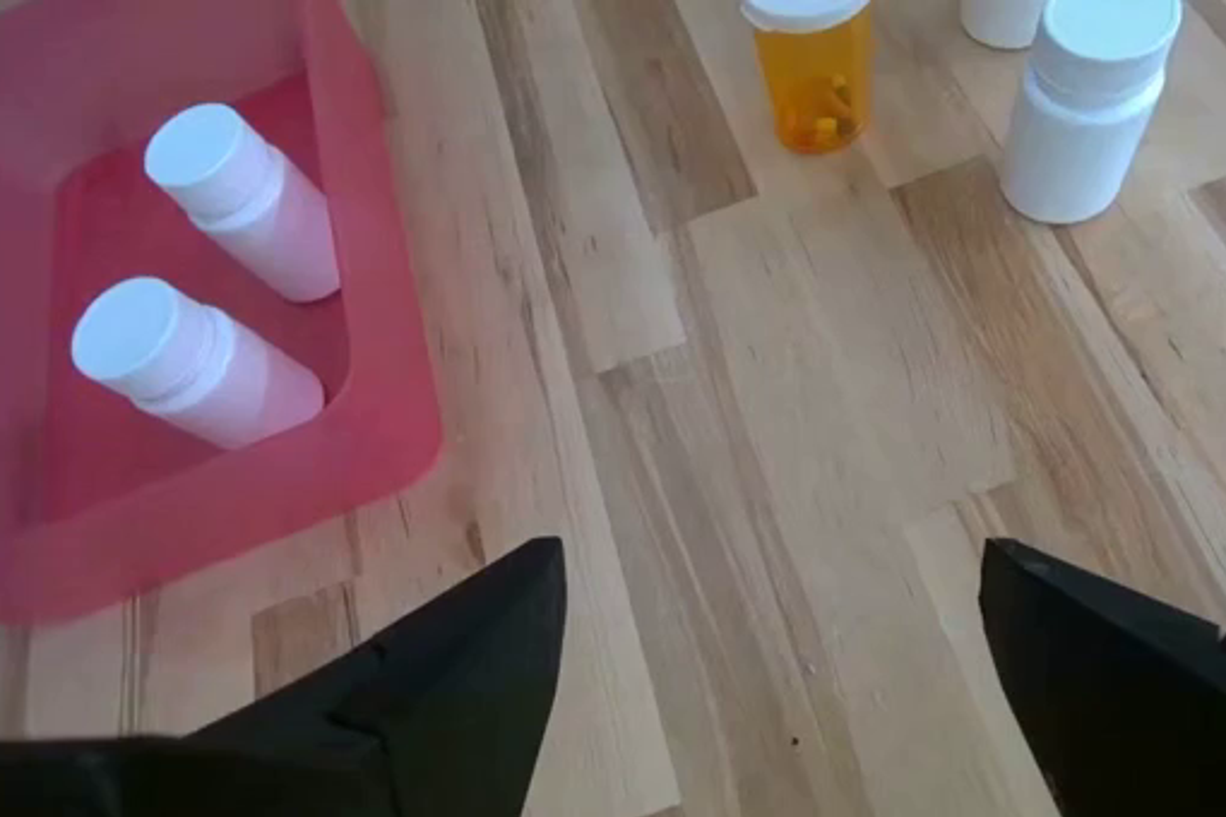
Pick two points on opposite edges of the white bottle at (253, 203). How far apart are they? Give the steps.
True size ≈ 3.8 cm
Edge pixels: (218, 242), (290, 164)
Apparent size = sqrt((290 - 218)^2 + (242 - 164)^2) = 106 px
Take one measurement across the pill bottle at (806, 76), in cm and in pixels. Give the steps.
True size ≈ 3.7 cm
Edge pixels: (765, 76), (869, 76)
Apparent size = 869 - 765 = 104 px
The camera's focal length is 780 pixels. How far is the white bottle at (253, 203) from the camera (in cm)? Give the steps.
Depth = focal length * true size / apparent size = 780 * 3.8 / 106 = 28.0 cm
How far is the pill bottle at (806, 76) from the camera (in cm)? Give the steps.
Depth = focal length * true size / apparent size = 780 * 3.7 / 104 = 27.8 cm
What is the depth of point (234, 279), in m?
0.333
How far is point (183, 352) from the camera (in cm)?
23.5
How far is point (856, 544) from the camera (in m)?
0.240
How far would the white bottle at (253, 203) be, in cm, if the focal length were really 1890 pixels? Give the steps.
Depth = focal length * true size / apparent size = 1890 * 3.8 / 106 = 67.8 cm
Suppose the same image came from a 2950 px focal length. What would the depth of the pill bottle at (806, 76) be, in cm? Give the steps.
Depth = focal length * true size / apparent size = 2950 * 3.7 / 104 = 105.0 cm
